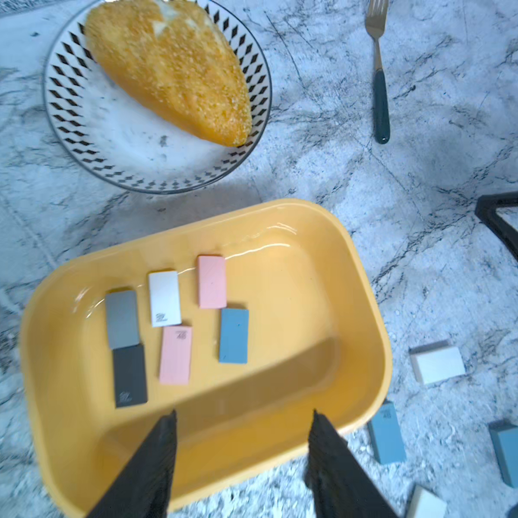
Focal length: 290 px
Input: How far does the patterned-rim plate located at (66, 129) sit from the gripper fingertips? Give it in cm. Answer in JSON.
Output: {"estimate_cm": 26.9}
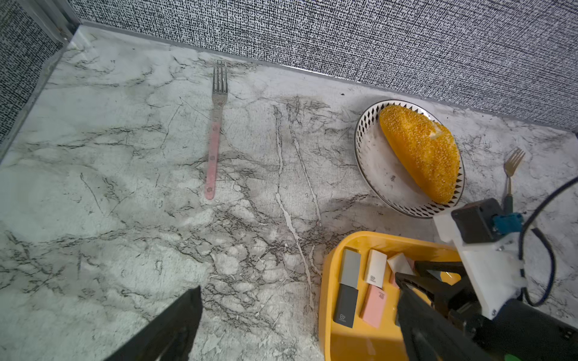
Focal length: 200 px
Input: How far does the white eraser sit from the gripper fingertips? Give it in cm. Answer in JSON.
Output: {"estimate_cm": 24.1}
